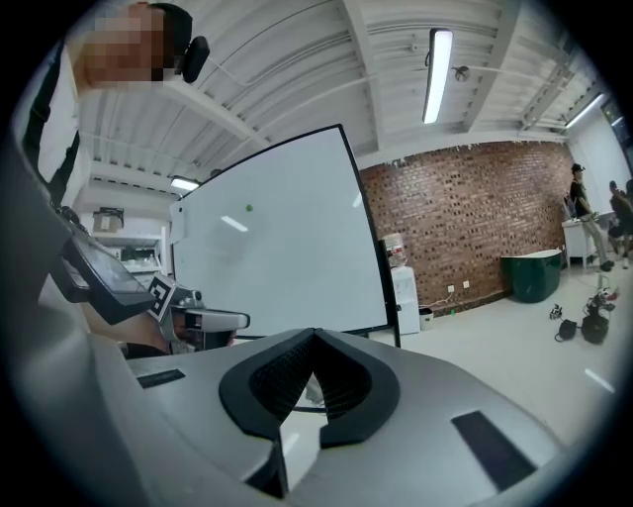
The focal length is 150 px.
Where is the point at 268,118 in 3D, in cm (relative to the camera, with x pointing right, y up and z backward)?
(-57.1, 161.1, -141.3)

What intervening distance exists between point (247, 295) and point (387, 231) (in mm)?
2060

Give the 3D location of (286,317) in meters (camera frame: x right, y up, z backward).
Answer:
(-0.119, -0.268, -0.571)

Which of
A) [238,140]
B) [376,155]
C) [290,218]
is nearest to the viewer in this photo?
[290,218]

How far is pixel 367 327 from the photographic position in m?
0.506

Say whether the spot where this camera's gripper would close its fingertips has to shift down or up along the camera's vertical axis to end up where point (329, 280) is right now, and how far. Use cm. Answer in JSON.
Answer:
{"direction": "down", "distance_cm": 5.6}

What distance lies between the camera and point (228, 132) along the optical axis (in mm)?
1436

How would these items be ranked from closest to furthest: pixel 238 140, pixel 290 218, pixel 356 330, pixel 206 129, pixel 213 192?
pixel 356 330, pixel 290 218, pixel 213 192, pixel 206 129, pixel 238 140

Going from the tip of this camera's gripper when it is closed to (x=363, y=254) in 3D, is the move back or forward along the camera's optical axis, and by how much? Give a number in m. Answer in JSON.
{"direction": "forward", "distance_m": 0.420}

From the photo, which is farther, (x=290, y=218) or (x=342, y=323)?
(x=290, y=218)

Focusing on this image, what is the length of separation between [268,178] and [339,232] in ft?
1.351

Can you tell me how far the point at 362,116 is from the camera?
1599mm

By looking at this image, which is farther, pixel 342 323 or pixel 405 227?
pixel 405 227

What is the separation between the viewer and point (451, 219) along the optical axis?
1701mm

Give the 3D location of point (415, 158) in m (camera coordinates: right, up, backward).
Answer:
(1.568, 1.446, -1.863)

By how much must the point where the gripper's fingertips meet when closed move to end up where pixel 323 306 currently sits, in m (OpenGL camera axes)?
(0.038, -0.155, -0.437)

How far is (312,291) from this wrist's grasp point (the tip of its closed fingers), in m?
0.461

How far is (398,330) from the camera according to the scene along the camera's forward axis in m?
0.478

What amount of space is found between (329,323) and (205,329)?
1.457 ft

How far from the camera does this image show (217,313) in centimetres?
20.0

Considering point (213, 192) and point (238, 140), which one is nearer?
point (213, 192)

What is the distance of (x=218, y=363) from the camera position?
58 millimetres

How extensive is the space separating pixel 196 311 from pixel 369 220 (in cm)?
55.4

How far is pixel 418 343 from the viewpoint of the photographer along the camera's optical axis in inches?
53.97

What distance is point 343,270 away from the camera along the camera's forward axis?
53.8 cm

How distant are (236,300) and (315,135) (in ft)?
2.803

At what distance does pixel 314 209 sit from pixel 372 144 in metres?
2.416
